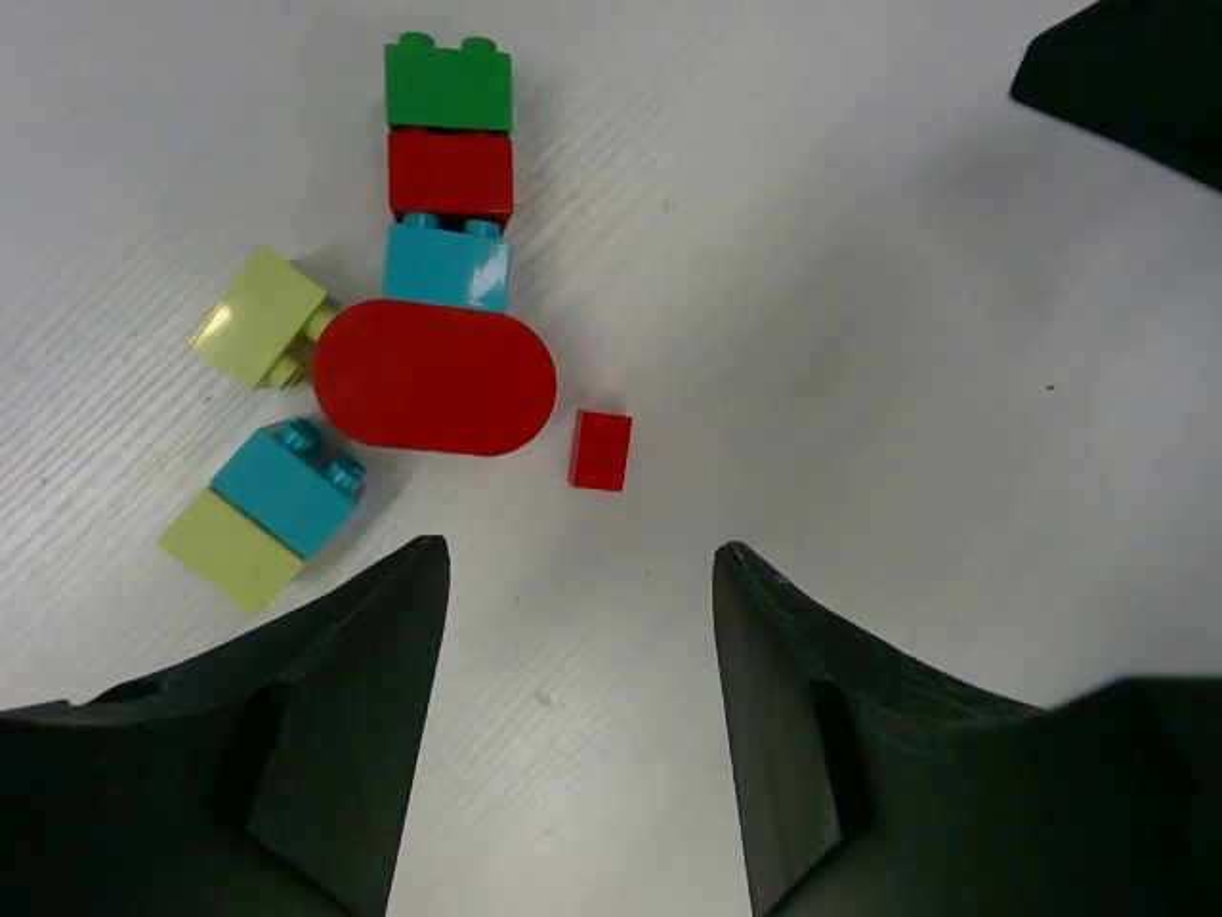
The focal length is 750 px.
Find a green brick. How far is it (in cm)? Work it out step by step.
Position in the image: (440, 86)
Edge pixels: (387, 79), (510, 85)
Size in pixels = √((510 − 387)² + (85 − 79)²) = 123 px
Actual size ≈ 3.1 cm
Distance from the camera = focal length × actual size / size in pixels = 750 × 3.1 / 123 = 18.9 cm
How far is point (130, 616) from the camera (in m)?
0.216
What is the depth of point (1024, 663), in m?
0.288
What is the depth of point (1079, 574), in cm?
28.8
